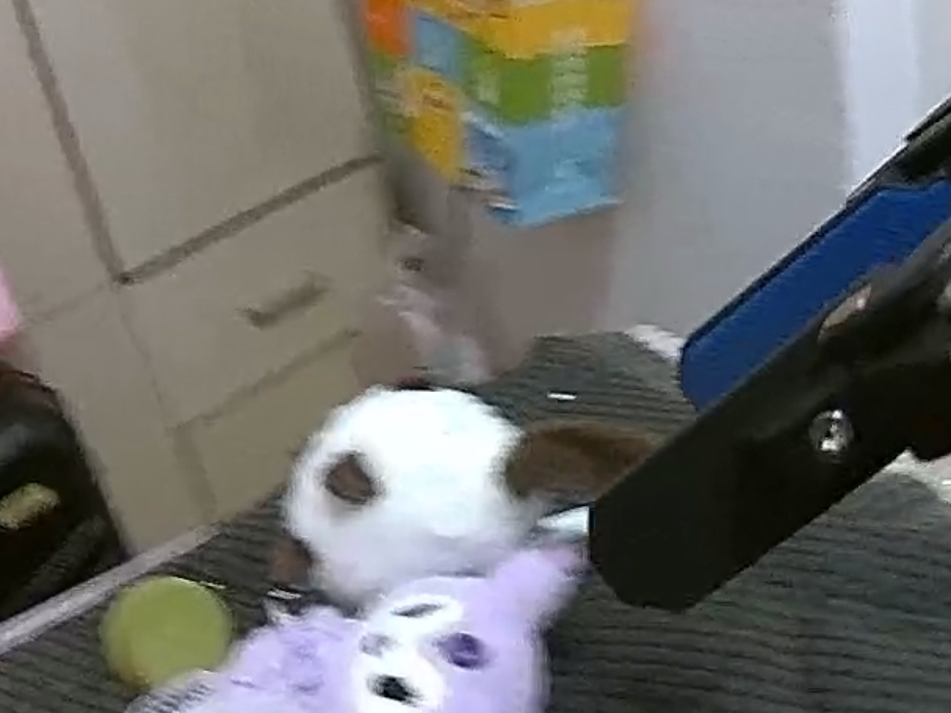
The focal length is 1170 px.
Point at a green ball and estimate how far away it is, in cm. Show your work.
Pixel: (163, 627)
Edge pixels: (102, 651), (228, 606)
Size in the image = sqrt((228 - 102)^2 + (651 - 606)^2) = 134 px
Actual size: about 4.2 cm
Depth = focal length * actual size / size in the image = 1170 * 4.2 / 134 = 36.7 cm
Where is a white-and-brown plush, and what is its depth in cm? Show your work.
Pixel: (422, 478)
Edge pixels: (430, 389), (480, 573)
Size in the image = sqrt((480 - 430)^2 + (573 - 389)^2) = 191 px
Actual size: about 5.8 cm
Depth = focal length * actual size / size in the image = 1170 * 5.8 / 191 = 35.5 cm
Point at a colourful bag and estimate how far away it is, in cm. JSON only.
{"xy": [500, 63], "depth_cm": 85.8}
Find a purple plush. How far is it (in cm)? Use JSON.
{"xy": [422, 705], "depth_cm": 30.0}
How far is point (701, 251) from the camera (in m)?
0.954
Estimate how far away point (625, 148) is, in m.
0.962
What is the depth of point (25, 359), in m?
1.108
